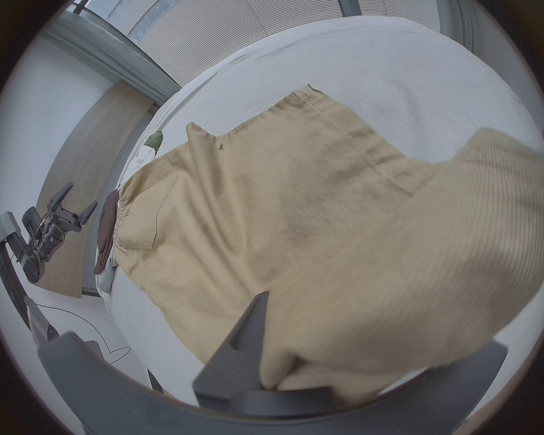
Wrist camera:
- Say the depth of point (272, 95). Measure in millimeters. A rough figure will do. Digits only.
= 179
- Let me know the depth of point (294, 177). Measure in millimeters. A rough figure will do. Digits only.
= 106
- Work out how far point (224, 262) is from point (344, 97). Measure in millimeters. A rough figure will do. Digits only.
= 203
